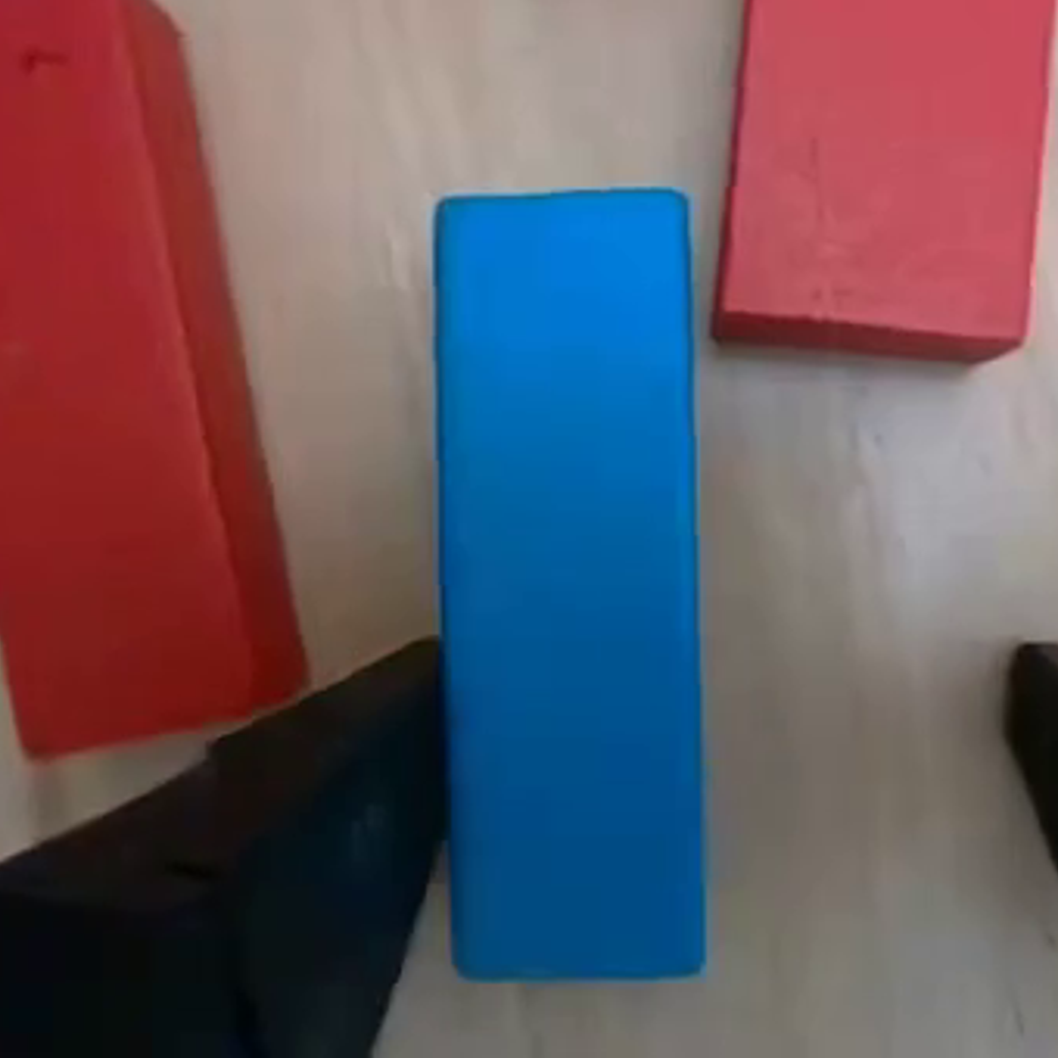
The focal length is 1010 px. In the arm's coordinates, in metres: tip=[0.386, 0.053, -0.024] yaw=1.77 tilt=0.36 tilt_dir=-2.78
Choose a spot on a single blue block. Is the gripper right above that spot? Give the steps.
Single blue block: at (561, 574)
Spot straight below the gripper: (752, 675)
Offset right in the image ~ -0.016 m
Offset up in the image ~ 0.013 m
Image right, in the arm's axes = (cos(yaw), sin(yaw)) = (cos(1.77), sin(1.77)) = (-0.198, 0.980)
Image up, in the arm's axes = (-sin(yaw), cos(yaw)) = (-0.980, -0.198)
Move = offset right * image right + offset up * image up = -0.016 * (-0.198, 0.980) + 0.013 * (-0.980, -0.198) = (-0.010, -0.018) m
Target = tip + move = (0.386, 0.053) + (-0.010, -0.018) = (0.376, 0.035) m
Length of the move = sqrt((-0.010)**2 + (-0.018)**2) = 0.021 m
Lined up (within 0.02 m)? 0.021 >= 0.02, so no
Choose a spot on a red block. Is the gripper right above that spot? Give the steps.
Red block: at (88, 514)
Spot straight below the gripper: (752, 675)
Offset right in the image ~ -0.059 m
Offset up in the image ~ 0.018 m
Image right, in the arm's axes = (cos(yaw), sin(yaw)) = (cos(1.77), sin(1.77)) = (-0.198, 0.980)
Image up, in the arm's axes = (-sin(yaw), cos(yaw)) = (-0.980, -0.198)
Move = offset right * image right + offset up * image up = -0.059 * (-0.198, 0.980) + 0.018 * (-0.980, -0.198) = (-0.006, -0.061) m
Target = tip + move = (0.386, 0.053) + (-0.006, -0.061) = (0.380, -0.008) m
Length of the move = sqrt((-0.006)**2 + (-0.061)**2) = 0.061 m
Lined up (within 0.02 m)? 0.061 >= 0.02, so no
